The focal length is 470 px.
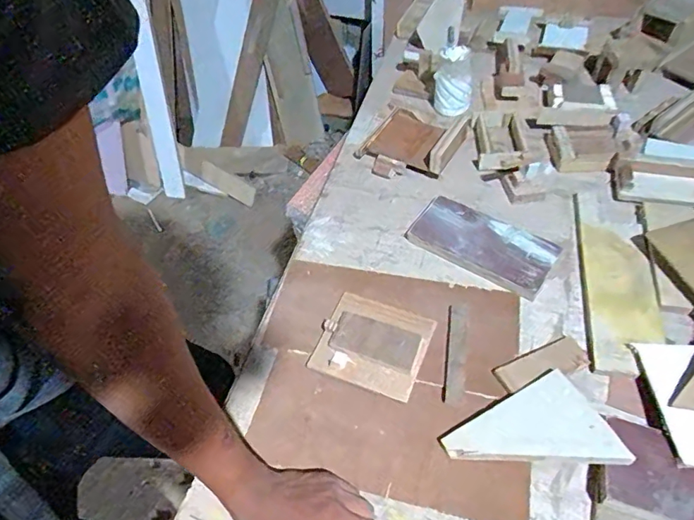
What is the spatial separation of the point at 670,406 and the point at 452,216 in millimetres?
350

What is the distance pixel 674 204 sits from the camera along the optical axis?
2.220 ft

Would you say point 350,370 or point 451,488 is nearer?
point 451,488

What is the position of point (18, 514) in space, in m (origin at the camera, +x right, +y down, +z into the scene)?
(-0.271, 0.210, 0.386)

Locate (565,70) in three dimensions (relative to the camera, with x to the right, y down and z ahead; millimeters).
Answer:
(414, -359, 883)

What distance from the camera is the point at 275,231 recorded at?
1.706m

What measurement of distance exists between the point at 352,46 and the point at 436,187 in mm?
1512

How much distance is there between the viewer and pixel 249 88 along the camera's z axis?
201.1cm

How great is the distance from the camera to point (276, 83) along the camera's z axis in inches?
77.21

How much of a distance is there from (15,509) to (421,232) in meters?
0.546

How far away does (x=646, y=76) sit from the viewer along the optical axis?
0.813m

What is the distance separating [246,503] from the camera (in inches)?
17.26

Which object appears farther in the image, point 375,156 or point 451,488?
point 375,156

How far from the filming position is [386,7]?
5.884 ft

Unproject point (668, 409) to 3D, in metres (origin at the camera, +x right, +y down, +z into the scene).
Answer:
(0.339, 0.158, 0.493)

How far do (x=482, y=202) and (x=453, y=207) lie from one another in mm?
51

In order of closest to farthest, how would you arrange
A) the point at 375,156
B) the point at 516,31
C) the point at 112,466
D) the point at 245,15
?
1. the point at 375,156
2. the point at 516,31
3. the point at 112,466
4. the point at 245,15

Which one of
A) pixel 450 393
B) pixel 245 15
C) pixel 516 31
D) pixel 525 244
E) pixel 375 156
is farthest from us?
pixel 245 15

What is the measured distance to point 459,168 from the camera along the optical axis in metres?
0.788

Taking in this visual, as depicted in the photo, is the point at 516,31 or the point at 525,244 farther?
the point at 516,31

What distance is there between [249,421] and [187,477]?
77.9cm

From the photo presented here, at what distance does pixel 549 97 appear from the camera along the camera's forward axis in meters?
0.857

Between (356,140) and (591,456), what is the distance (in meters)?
0.601
